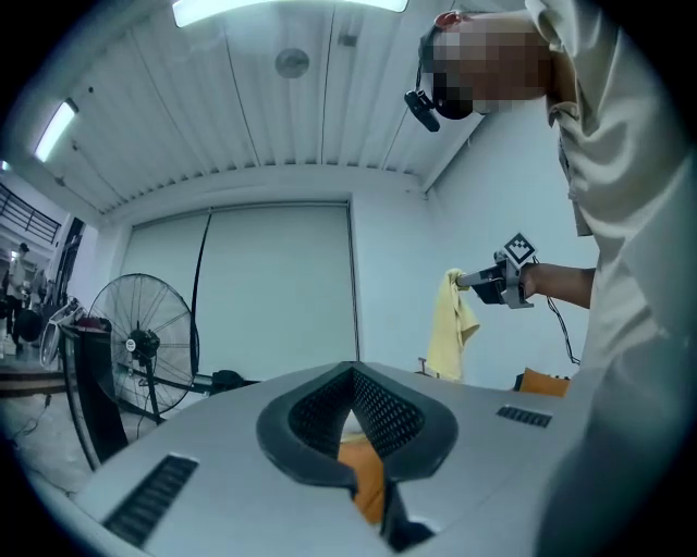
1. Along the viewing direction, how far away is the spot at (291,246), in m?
1.7 meters
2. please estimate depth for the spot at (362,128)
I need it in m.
1.3 meters
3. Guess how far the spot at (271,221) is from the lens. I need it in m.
1.7 meters
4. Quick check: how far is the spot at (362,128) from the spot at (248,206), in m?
1.5 meters
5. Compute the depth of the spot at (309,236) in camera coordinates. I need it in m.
1.7 meters
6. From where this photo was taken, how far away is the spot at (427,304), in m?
1.5 meters
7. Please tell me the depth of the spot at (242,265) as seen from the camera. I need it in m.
1.6 meters
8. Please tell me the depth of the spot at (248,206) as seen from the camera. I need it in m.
1.7 meters
